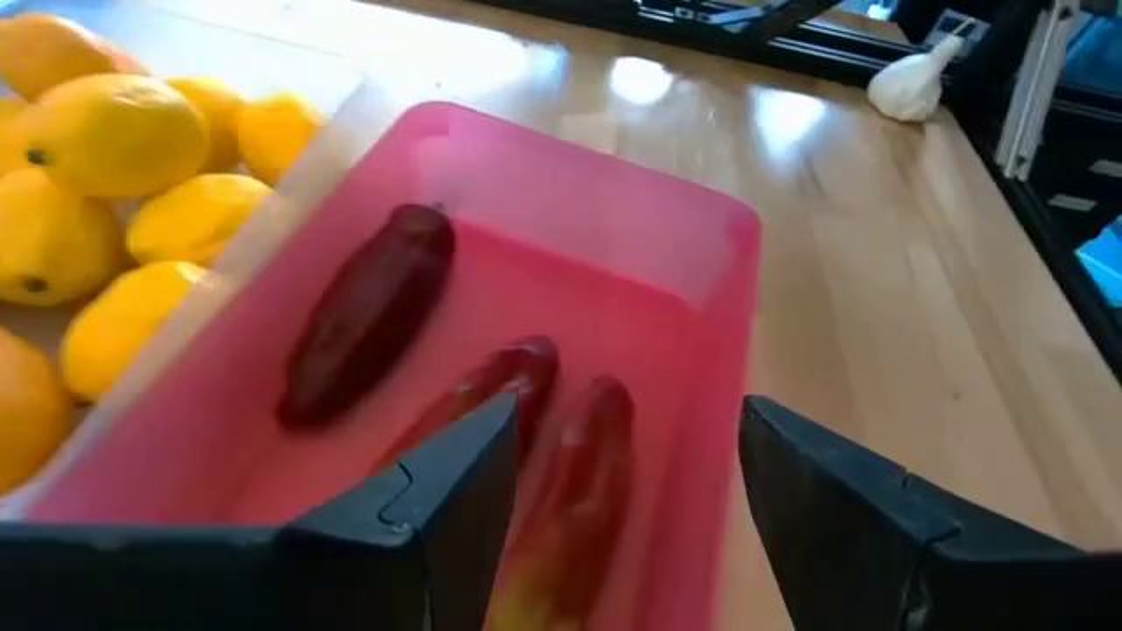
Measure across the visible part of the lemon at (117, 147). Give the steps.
Real span ≈ 5.0 cm
Edges: (117, 74), (117, 197)
Apparent span = 197 - 74 = 123 px
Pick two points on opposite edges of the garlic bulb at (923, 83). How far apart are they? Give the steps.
Real span ≈ 5.0 cm
Edges: (910, 56), (935, 108)
Apparent span = √((935 - 910)² + (108 - 56)²) = 58 px
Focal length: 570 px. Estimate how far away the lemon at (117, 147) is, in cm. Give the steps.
Distance from the camera = focal length · real span / apparent span = 570 · 5.0 / 123 = 23.2 cm
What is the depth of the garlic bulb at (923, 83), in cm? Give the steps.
Distance from the camera = focal length · real span / apparent span = 570 · 5.0 / 58 = 49.1 cm
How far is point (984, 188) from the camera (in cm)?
46.2
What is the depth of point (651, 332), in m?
0.306
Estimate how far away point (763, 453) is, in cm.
8.7
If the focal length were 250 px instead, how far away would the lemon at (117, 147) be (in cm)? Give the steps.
Distance from the camera = focal length · real span / apparent span = 250 · 5.0 / 123 = 10.2 cm
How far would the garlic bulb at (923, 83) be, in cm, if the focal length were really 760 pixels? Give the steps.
Distance from the camera = focal length · real span / apparent span = 760 · 5.0 / 58 = 65.5 cm
